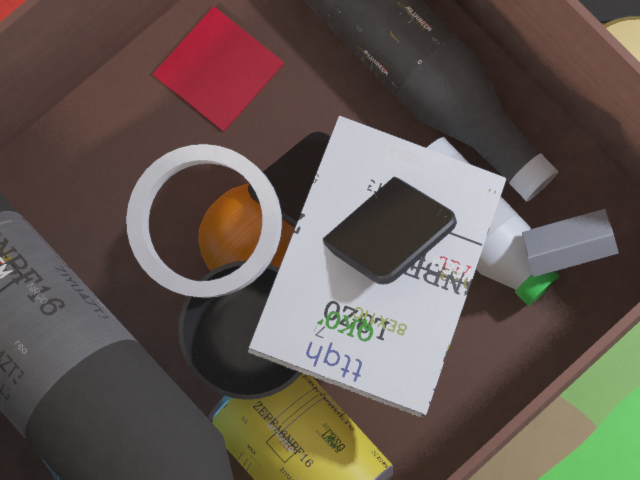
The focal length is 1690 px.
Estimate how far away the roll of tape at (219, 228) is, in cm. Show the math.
Actual size ~ 9.6 cm
Endpoints: (135, 187), (272, 255)
Size in pixels = sqrt((272 - 135)**2 + (255 - 187)**2) = 153 px
Distance = focal length * actual size / size in pixels = 1690 * 9.6 / 153 = 106.0 cm
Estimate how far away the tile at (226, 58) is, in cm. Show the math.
Actual size ~ 6.8 cm
Endpoints: (188, 103), (248, 34)
Size in pixels = sqrt((248 - 188)**2 + (103 - 34)**2) = 91 px
Distance = focal length * actual size / size in pixels = 1690 * 6.8 / 91 = 126.3 cm
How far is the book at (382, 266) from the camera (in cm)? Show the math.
Actual size ~ 11.7 cm
Endpoints: (293, 233), (465, 298)
Size in pixels = sqrt((465 - 293)**2 + (298 - 233)**2) = 184 px
Distance = focal length * actual size / size in pixels = 1690 * 11.7 / 184 = 107.5 cm
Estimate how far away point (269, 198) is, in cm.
105.4
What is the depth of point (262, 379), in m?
1.09
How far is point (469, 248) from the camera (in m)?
1.09
